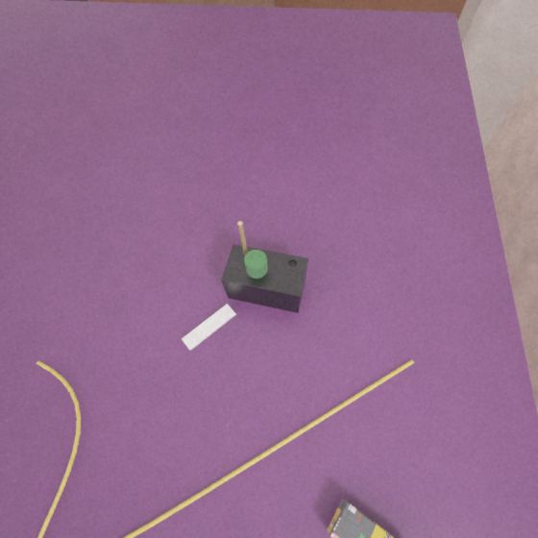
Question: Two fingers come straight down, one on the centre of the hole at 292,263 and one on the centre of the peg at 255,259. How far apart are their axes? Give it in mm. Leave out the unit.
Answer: 39

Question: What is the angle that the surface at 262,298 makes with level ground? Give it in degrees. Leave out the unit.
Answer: 90

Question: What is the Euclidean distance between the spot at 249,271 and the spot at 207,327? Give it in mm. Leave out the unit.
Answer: 89

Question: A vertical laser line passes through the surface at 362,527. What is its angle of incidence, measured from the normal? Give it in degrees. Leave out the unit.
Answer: 0

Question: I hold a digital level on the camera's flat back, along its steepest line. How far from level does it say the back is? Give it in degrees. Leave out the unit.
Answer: 27

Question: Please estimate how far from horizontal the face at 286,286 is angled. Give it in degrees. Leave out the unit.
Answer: 0

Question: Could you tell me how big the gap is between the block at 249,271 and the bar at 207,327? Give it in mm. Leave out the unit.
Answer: 8

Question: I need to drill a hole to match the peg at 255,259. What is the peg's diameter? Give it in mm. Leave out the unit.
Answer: 23

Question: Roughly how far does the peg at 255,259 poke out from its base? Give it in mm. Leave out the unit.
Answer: 21

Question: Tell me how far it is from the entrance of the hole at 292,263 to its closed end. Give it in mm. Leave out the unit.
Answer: 5

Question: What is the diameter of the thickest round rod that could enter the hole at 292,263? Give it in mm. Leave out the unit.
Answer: 9

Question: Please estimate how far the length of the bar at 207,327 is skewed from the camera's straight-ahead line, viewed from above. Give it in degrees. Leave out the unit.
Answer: 54

